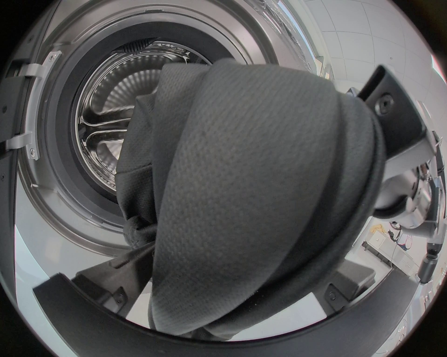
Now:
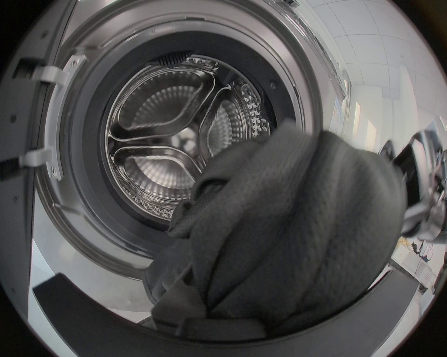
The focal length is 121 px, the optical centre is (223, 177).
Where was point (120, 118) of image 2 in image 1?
[92, 103]
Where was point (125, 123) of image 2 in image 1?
[97, 108]
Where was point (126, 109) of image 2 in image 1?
[98, 95]
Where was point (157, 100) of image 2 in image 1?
[129, 83]
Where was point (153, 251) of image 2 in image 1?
[119, 224]
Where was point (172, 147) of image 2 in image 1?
hidden
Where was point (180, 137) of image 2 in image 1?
hidden
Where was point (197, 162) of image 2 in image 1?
hidden
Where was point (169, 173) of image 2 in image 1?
hidden
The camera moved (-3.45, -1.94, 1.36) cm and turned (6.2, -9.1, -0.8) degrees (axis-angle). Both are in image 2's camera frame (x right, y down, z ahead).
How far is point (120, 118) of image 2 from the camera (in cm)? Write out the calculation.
Match in image 1: (92, 103)
Lens distortion: too large to triangulate
Depth ≈ 27.5 cm
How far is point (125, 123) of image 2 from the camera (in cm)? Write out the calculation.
Match in image 1: (97, 108)
Lens distortion: too large to triangulate
Depth ≈ 28.8 cm
